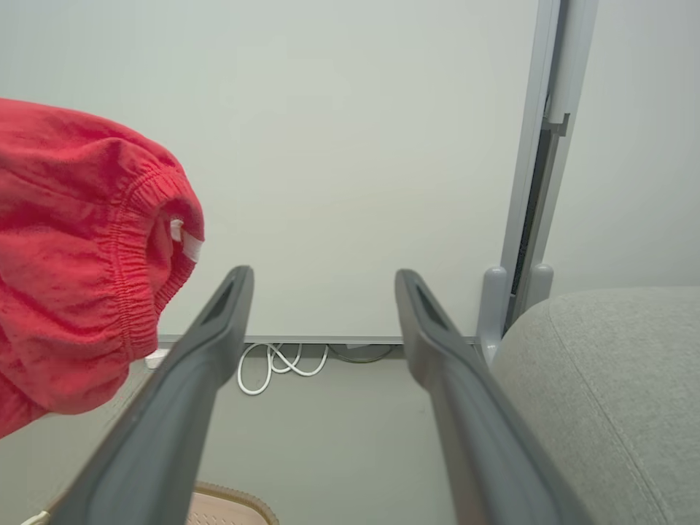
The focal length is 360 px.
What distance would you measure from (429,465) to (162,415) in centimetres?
62.9

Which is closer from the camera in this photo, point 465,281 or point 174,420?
point 174,420

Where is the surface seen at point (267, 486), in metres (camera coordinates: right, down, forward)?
(-0.131, 0.356, 0.556)

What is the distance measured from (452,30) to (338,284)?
1.469 ft

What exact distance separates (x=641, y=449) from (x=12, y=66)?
3.027ft

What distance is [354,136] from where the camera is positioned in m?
0.568

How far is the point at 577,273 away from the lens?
677mm

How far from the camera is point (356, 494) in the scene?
547 mm

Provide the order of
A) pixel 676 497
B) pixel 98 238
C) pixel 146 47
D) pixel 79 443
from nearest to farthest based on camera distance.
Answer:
pixel 98 238 → pixel 676 497 → pixel 146 47 → pixel 79 443

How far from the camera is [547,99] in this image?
54.5 cm

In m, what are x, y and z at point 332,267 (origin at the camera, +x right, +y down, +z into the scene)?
(-0.035, 0.009, 0.680)

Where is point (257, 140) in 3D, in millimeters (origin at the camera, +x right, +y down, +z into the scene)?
(-152, -200, 574)

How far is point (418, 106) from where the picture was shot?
1.785ft

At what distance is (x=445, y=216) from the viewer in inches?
24.62

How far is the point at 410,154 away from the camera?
579 millimetres

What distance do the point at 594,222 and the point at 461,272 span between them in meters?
0.235

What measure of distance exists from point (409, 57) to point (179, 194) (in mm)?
475

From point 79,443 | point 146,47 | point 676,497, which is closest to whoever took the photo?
point 676,497

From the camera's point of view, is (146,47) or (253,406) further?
(253,406)

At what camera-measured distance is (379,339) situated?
756 mm

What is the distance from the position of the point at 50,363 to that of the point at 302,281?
557 millimetres

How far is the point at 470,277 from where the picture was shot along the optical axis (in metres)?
0.681

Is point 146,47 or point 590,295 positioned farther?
point 146,47
